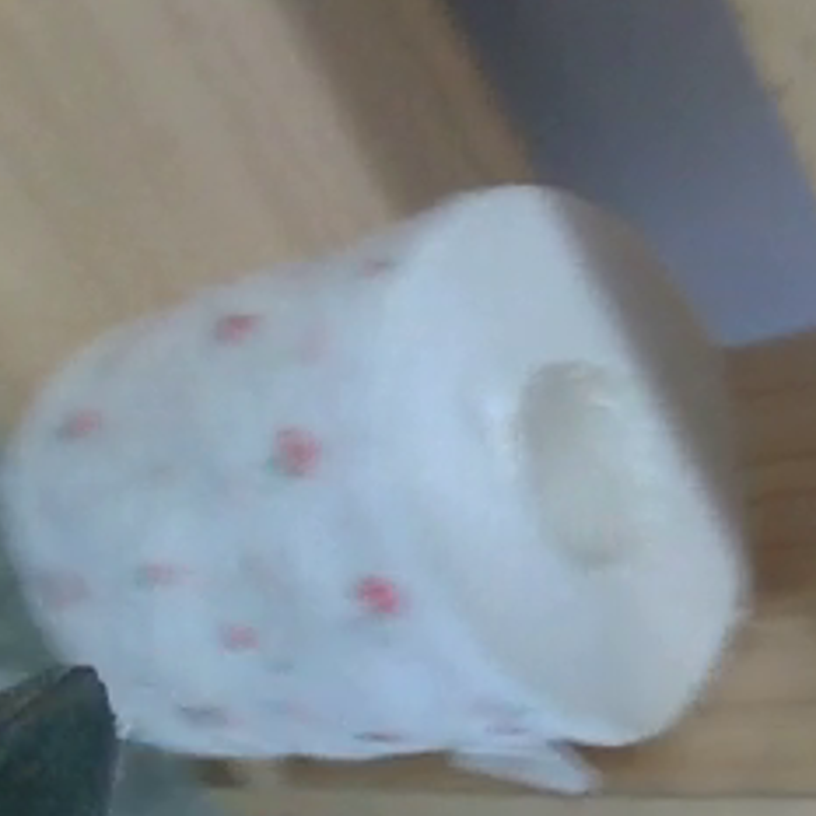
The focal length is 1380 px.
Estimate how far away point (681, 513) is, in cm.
28.4
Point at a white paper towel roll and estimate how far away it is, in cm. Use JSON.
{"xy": [393, 492], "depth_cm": 23.9}
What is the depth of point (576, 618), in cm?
25.3
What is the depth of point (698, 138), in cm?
48.7
